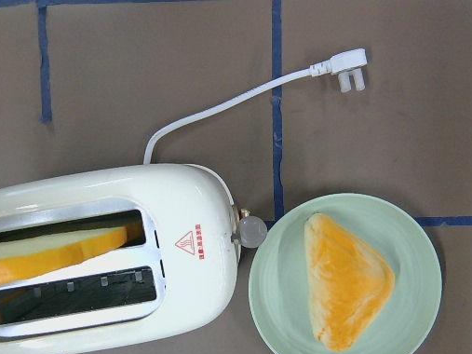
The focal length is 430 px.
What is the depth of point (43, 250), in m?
0.248
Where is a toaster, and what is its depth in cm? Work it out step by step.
Pixel: (160, 286)
Opposite edges: (75, 174), (102, 349)
Span in pixels = √((102 − 75)² + (349 − 174)²) = 177 px
True span ≈ 12.9 cm
Depth = focal length × true span / span in pixels = 430 × 12.9 / 177 = 31.3 cm
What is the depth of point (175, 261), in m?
0.307
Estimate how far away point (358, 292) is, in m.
0.418
